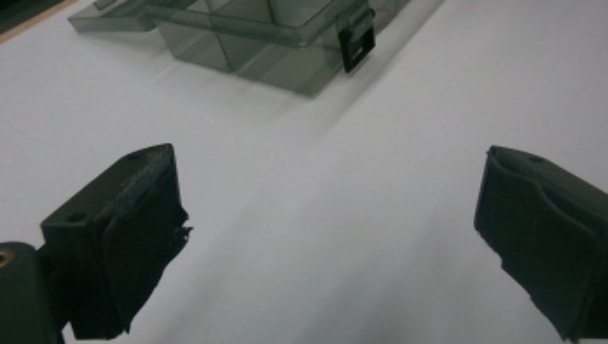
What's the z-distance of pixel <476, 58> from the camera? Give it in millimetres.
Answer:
208 mm
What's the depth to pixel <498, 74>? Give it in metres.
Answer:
0.196 m
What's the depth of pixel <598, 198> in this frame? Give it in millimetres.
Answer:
70 mm
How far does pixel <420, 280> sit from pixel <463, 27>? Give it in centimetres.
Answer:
17.2 cm
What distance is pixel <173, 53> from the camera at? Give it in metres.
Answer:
0.267 m
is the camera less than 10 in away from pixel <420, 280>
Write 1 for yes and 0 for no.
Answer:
1
